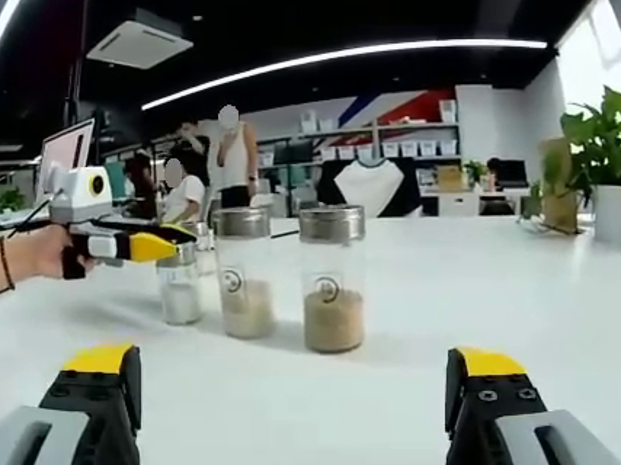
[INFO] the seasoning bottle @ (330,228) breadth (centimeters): 5
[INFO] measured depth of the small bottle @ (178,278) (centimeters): 31
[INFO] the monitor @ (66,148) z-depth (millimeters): 726
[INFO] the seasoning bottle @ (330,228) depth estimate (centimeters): 23
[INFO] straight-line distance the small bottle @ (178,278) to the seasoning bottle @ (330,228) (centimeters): 18
